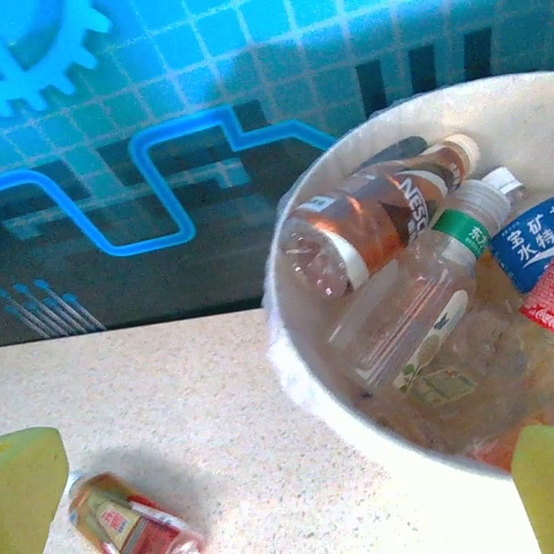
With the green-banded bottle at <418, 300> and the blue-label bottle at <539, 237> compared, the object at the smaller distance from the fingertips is the green-banded bottle.
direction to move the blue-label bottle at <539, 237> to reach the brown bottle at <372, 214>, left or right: left
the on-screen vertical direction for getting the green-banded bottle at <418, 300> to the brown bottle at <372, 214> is up
